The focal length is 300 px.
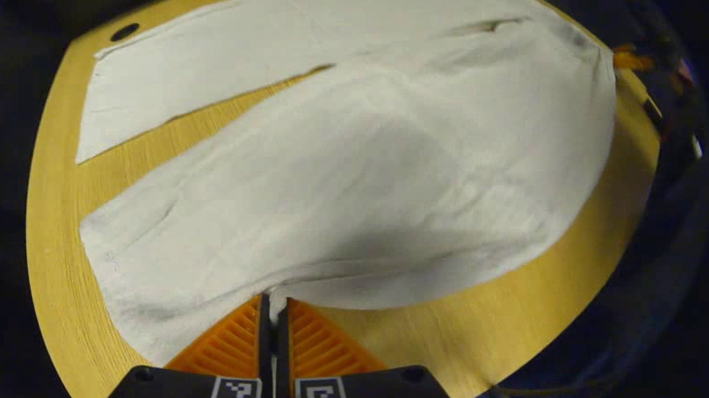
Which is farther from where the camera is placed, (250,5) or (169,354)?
(250,5)

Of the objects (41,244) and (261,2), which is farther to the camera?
(261,2)

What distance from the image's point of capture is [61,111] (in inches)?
7.11

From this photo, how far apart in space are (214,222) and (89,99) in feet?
0.752

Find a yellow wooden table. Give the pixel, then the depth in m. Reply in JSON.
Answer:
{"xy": [56, 214], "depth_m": 0.144}

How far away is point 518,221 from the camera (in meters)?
0.191

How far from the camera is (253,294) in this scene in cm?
14.6

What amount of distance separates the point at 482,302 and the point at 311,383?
0.140m

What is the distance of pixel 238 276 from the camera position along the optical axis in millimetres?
154

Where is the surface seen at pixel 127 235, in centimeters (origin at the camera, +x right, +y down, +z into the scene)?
(-14.9, 3.2, 14.9)

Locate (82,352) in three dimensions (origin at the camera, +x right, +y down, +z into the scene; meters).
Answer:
(-0.183, 0.139, 0.111)

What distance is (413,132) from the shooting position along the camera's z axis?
212mm

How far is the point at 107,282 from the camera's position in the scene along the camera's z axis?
0.133m

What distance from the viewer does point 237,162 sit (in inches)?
7.25

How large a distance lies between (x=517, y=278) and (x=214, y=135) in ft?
0.840

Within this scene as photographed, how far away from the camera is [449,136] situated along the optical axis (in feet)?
0.705

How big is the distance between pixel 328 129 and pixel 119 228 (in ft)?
0.564

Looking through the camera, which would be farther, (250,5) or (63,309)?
(250,5)
